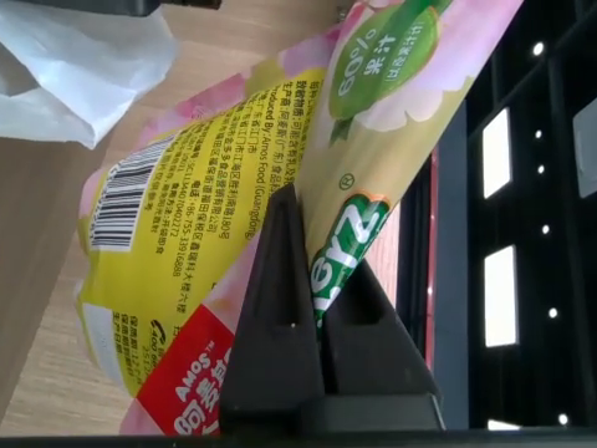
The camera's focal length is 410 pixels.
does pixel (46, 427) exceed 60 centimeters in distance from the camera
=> No.
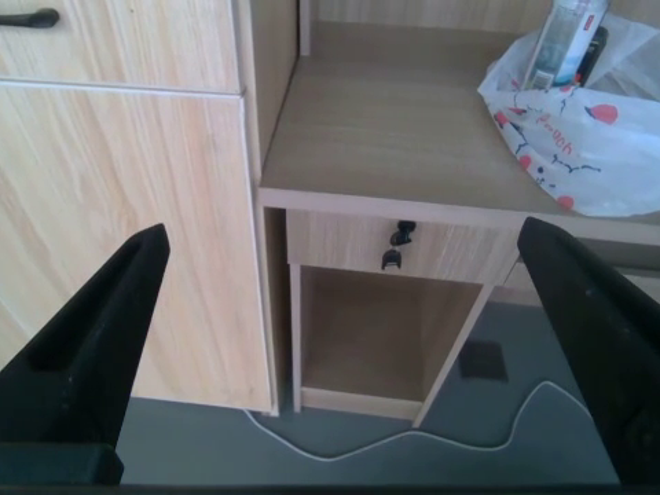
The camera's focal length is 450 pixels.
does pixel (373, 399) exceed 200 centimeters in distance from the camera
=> No.
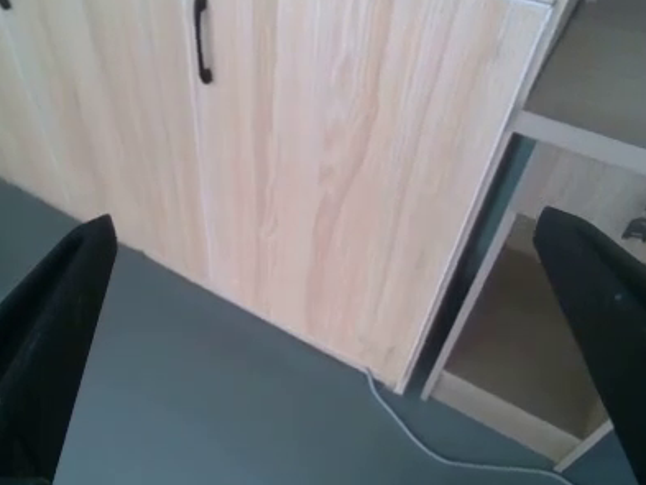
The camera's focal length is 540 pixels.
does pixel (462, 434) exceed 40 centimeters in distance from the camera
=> Yes.
